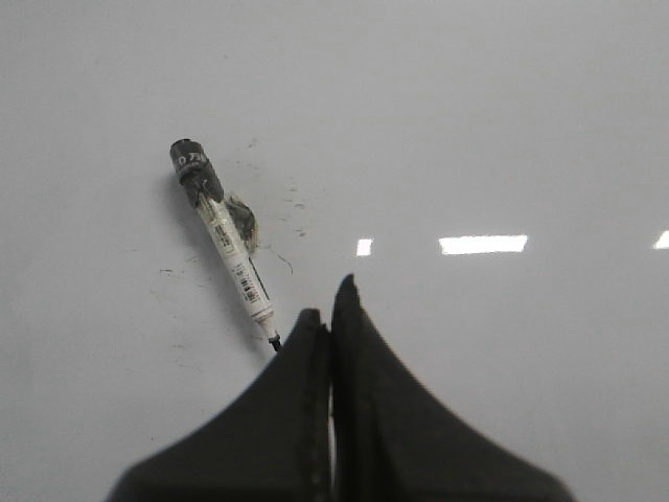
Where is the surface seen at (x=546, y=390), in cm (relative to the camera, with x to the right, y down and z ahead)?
(12.9, 10.0, 31.6)

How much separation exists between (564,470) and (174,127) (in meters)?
0.32

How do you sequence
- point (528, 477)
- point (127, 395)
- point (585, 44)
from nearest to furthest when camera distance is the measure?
point (528, 477) → point (127, 395) → point (585, 44)

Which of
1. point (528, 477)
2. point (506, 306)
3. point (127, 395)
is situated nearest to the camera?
point (528, 477)

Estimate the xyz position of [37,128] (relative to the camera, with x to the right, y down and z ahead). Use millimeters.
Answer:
(-192, -64, 333)

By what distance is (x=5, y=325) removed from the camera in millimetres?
303

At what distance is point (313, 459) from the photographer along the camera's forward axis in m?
0.07

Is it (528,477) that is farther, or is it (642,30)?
(642,30)

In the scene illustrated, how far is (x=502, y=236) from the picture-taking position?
13.16 inches

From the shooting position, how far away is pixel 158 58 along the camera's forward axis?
34.7 cm

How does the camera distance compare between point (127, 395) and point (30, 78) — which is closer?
point (127, 395)

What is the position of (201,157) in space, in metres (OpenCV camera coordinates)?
(-0.079, -0.041, 0.301)

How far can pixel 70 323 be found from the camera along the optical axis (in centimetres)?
30.5

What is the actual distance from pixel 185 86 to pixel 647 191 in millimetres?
314

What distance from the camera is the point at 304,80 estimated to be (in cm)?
35.0

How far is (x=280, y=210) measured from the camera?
0.33 metres

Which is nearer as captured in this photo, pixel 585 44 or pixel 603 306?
pixel 603 306

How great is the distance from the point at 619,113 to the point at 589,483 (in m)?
0.24

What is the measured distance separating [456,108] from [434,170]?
47 millimetres

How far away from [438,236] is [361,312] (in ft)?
0.74

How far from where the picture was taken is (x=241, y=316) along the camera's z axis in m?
0.31

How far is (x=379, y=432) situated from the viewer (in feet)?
0.24

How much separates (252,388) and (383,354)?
0.03 m
